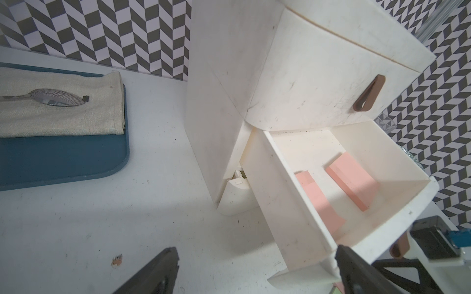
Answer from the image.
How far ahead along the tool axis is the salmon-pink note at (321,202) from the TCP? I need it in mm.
Along the gripper's pointing direction, the salmon-pink note at (321,202) lies ahead of the fingertips by 101 millimetres.
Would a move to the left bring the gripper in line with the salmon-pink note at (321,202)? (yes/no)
no
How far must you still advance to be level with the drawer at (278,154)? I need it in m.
The approach-axis offset between the TCP and the drawer at (278,154) is 0.069 metres.
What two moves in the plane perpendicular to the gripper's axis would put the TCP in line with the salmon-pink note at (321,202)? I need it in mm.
The in-plane displacement from the gripper axis to the salmon-pink note at (321,202) amounts to 91 millimetres to the right and 55 millimetres down.
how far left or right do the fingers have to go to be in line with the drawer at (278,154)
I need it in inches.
Laterally, the drawer at (278,154) lies away from the gripper tips by 1.0 inches to the right.
